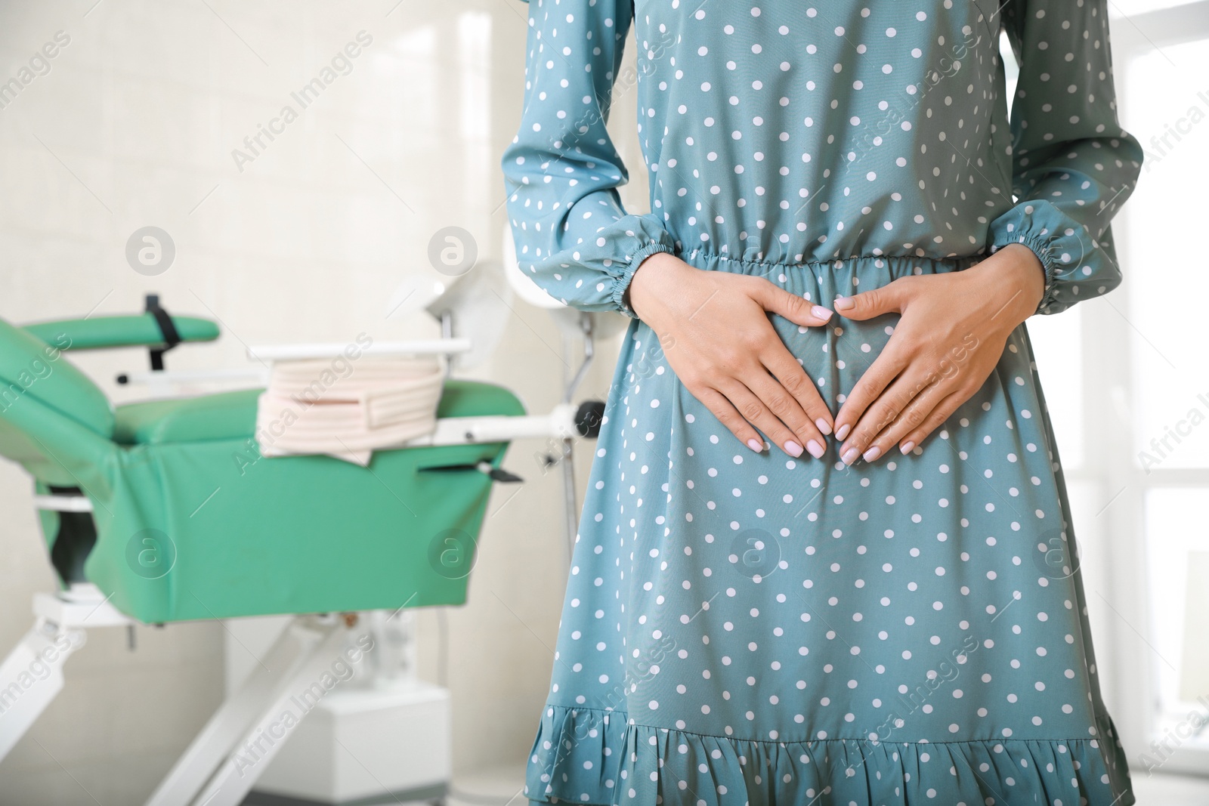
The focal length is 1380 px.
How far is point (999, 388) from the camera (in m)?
0.994
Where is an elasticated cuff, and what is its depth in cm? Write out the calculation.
Position in the image: (1055, 251)
Endpoints: (1007, 211), (1104, 291)
Size in the image = √((1104 − 1007)² + (291 − 211)²) = 126 px
Actual size ≈ 9.3 cm
Depth = focal length × actual size / size in the image = 1380 × 9.3 / 126 = 101.9 cm
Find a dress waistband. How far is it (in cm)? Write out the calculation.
Position in the image: (831, 265)
Endpoints: (676, 255), (985, 257)
Size in the image = √((985 − 676)² + (257 − 255)²) = 309 px
Actual size ≈ 22.6 cm
Depth = focal length × actual size / size in the image = 1380 × 22.6 / 309 = 100.9 cm
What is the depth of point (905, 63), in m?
0.987
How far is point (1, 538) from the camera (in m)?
2.470
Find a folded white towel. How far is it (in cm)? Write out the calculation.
Position in the image: (348, 406)
Endpoints: (257, 421), (440, 392)
Size in the image = √((440 − 257)² + (421 − 392)²) = 185 px
Actual size ≈ 22.4 cm
Depth = focal length × actual size / size in the image = 1380 × 22.4 / 185 = 167.1 cm
